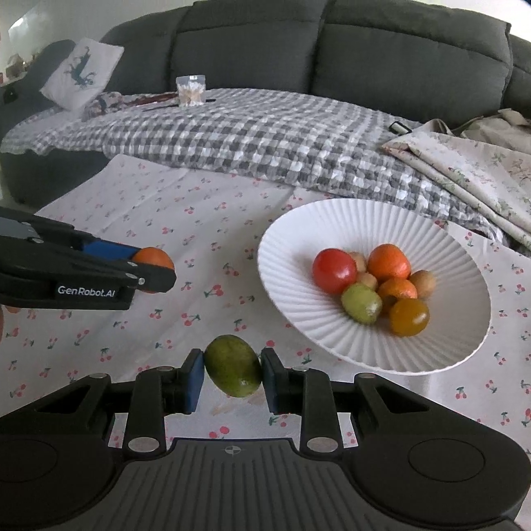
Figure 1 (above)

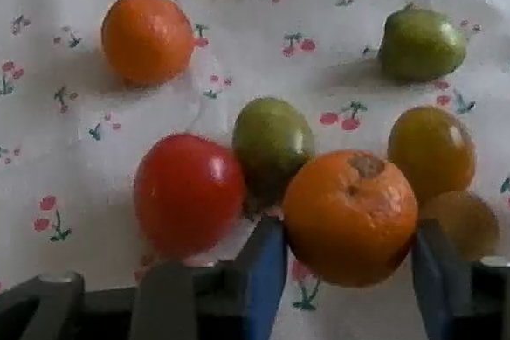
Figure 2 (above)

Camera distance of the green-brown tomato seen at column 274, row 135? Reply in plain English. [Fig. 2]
The depth is 21cm.
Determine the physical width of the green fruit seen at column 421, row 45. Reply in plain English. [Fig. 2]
Around 3cm, I'd say.
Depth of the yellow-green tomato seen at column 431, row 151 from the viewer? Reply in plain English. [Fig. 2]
21cm.
